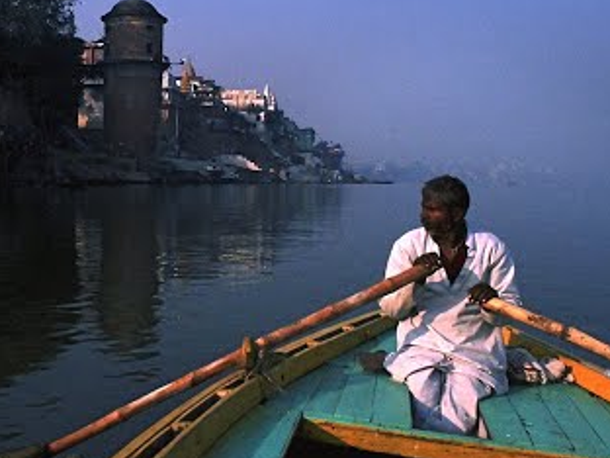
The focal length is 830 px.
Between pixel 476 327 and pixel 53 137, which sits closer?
pixel 476 327

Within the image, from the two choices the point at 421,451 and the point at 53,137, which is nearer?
the point at 421,451

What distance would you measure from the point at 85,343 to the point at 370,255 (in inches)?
707

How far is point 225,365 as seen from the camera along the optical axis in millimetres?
5164

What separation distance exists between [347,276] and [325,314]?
17.1m

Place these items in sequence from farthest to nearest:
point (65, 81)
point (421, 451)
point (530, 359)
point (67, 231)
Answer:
point (65, 81) > point (67, 231) > point (530, 359) > point (421, 451)

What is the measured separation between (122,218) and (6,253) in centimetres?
1559

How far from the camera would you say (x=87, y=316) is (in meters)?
13.5

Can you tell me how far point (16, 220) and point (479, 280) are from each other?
28849mm

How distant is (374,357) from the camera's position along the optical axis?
6.32 m

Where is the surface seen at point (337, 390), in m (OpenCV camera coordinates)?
(0.20, 1.08, 5.77)

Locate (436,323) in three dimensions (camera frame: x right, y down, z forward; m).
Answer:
(0.83, 0.60, 5.57)

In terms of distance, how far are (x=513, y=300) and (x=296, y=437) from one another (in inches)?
63.1

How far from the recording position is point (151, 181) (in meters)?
72.6

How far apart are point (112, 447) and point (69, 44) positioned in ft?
204

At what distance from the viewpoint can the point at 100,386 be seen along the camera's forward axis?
9483mm

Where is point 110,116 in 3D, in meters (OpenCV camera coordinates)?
(-16.78, -9.73, 70.41)

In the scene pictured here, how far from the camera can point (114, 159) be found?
222 feet

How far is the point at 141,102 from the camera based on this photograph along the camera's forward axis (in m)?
70.1

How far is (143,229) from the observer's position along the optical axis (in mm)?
31600

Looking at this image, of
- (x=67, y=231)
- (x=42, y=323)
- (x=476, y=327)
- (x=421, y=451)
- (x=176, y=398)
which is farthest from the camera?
(x=67, y=231)

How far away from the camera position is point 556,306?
1890 cm

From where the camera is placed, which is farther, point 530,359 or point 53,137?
point 53,137
